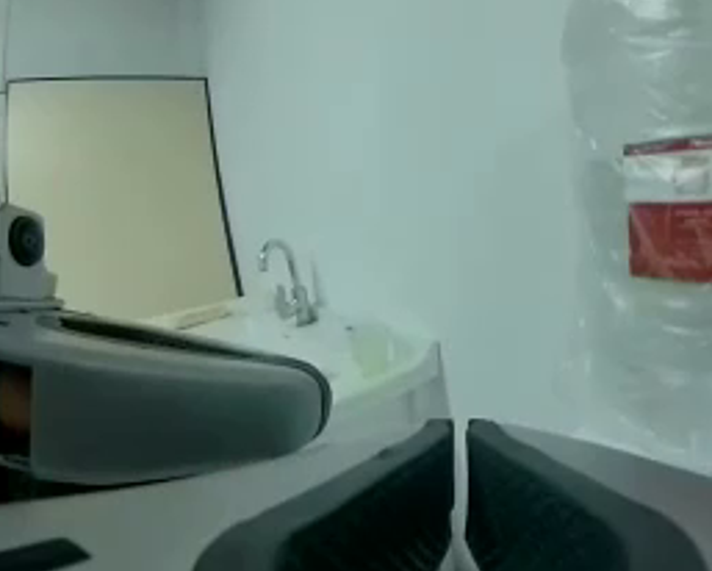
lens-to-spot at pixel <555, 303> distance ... 62.4 cm
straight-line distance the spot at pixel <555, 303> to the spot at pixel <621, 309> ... 35.9 cm
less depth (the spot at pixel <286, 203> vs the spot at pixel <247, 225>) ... the spot at pixel <286, 203>
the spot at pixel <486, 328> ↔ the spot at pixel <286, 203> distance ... 83.2 cm
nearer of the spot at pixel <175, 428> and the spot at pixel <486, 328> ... the spot at pixel <175, 428>
